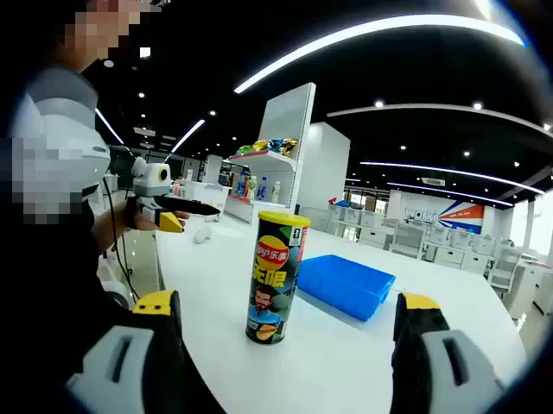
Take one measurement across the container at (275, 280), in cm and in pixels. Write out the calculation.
Real span ≈ 5.9 cm
Edge pixels: (252, 275), (297, 280)
Apparent span = √((297 - 252)² + (280 - 275)²) = 45 px
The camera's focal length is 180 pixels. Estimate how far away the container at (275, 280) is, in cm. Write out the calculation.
Depth = focal length · real span / apparent span = 180 · 5.9 / 45 = 23.6 cm
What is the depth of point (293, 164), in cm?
144.2
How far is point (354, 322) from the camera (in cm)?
31.2
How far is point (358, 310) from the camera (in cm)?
32.6
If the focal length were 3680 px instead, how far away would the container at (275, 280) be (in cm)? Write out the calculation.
Depth = focal length · real span / apparent span = 3680 · 5.9 / 45 = 482.5 cm
